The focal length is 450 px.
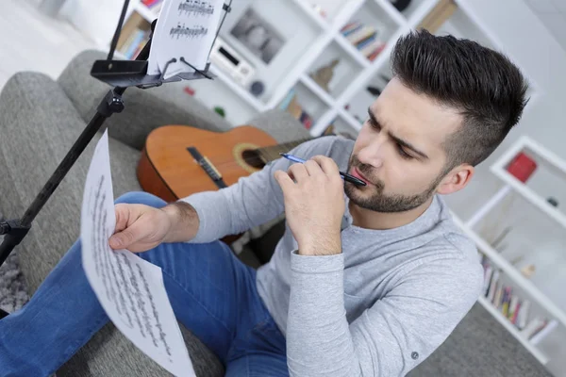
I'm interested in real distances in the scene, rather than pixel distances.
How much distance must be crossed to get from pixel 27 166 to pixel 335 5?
8.15ft

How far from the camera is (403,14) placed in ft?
10.0

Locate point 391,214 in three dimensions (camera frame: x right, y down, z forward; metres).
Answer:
(0.26, 0.06, 1.08)

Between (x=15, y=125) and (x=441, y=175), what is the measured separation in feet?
4.00

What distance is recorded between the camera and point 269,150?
191 centimetres

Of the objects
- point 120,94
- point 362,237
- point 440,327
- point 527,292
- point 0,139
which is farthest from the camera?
point 527,292

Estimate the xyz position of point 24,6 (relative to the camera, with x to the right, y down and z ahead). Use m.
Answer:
(-1.83, -1.30, 3.19)

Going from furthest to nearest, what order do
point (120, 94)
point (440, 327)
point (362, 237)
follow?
1. point (362, 237)
2. point (440, 327)
3. point (120, 94)

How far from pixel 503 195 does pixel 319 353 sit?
217cm

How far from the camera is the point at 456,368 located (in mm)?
1322

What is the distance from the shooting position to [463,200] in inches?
135

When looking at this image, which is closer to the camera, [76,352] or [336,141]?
[76,352]

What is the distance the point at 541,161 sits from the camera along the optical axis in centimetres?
251

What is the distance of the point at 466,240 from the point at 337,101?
2204mm

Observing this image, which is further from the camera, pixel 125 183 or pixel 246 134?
pixel 246 134

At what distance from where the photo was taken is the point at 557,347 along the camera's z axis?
262cm

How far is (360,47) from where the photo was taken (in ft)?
10.1

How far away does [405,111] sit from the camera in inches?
38.4

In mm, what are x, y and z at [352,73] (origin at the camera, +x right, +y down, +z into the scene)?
(503, -831, 3256)

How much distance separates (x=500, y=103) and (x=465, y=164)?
160 millimetres

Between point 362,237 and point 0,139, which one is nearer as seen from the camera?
point 362,237

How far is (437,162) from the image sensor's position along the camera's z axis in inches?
39.8

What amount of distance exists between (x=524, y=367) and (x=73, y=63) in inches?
72.0
